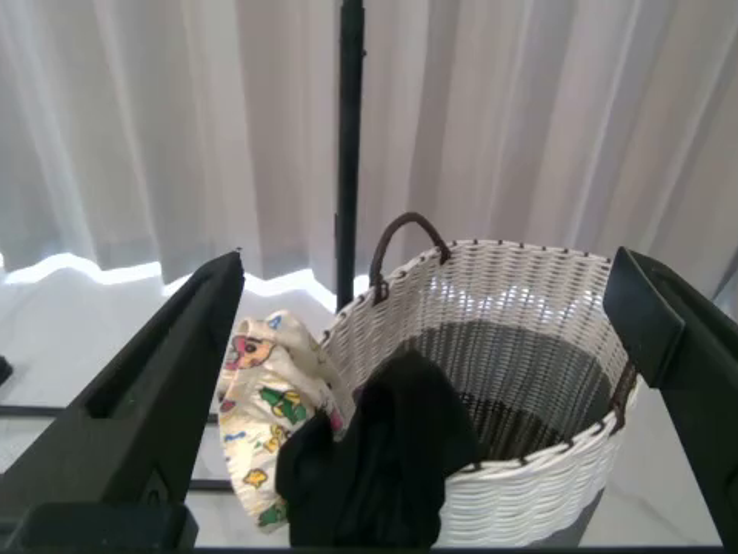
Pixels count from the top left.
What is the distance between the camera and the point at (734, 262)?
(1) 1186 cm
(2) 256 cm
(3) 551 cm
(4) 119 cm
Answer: (4)
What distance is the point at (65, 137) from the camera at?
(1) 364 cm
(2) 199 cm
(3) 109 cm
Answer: (3)
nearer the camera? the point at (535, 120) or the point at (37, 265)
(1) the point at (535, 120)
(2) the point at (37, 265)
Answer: (1)
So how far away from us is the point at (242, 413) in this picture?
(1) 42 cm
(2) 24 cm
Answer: (1)
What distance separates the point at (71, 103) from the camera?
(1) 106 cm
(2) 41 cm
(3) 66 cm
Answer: (1)
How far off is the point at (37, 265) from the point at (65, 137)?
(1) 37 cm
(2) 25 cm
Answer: (1)
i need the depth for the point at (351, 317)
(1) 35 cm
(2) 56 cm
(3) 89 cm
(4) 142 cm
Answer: (2)
